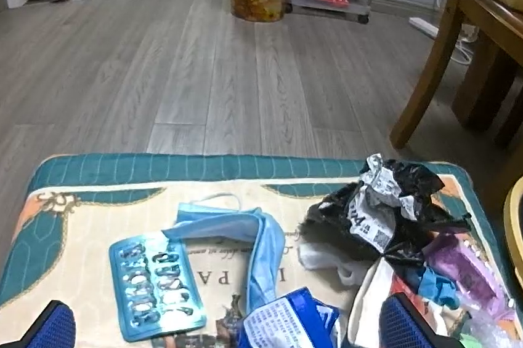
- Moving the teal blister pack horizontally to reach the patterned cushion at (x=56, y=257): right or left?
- left
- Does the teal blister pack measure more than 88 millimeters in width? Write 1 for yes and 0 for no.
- 0
